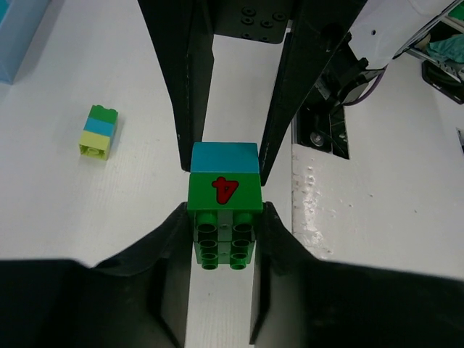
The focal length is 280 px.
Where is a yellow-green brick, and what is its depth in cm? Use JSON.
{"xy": [94, 145], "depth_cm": 33.5}
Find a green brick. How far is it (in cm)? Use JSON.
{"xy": [106, 115], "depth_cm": 35.4}
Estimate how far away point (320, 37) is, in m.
0.10
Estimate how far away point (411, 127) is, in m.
0.65
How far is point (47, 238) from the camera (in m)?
0.31
